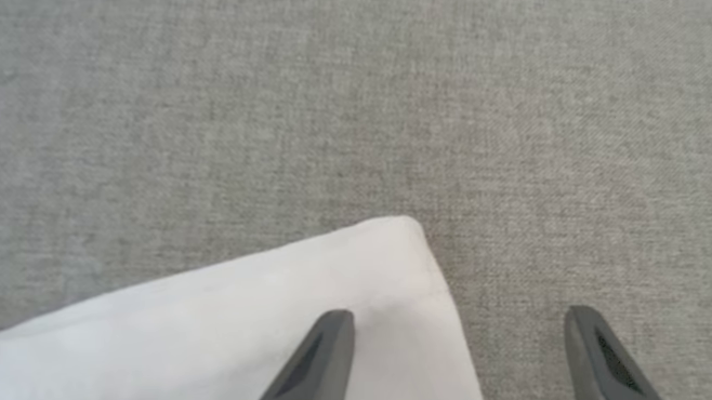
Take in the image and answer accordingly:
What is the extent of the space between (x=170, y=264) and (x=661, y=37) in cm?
12.8

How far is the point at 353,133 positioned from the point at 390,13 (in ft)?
0.111

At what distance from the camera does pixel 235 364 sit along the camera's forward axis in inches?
3.92

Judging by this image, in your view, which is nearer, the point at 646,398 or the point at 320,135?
the point at 646,398

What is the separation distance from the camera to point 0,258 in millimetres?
112

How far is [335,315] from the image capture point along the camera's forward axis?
0.325 ft

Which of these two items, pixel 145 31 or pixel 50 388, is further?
pixel 145 31

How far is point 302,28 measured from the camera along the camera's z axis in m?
0.134

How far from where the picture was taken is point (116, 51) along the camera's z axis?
0.433 feet

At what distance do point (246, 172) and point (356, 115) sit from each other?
26 millimetres

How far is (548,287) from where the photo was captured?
103 millimetres

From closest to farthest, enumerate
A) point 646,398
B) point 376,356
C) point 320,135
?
point 646,398 < point 376,356 < point 320,135

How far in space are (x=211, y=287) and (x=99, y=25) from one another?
0.066 meters

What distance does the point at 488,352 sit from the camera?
0.322 ft

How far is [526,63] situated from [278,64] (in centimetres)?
5.6

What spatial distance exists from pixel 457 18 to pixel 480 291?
0.068 m

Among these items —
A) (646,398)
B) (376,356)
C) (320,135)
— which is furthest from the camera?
(320,135)

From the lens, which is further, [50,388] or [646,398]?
[50,388]

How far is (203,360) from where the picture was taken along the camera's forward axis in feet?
0.328

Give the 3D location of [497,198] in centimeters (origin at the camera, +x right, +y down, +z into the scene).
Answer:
(3.0, -0.1, 11.3)

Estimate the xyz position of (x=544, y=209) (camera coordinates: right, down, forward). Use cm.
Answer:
(4.0, 0.1, 11.1)

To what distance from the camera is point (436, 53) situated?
13.0 cm

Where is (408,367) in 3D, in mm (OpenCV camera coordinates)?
(9, 31, 98)
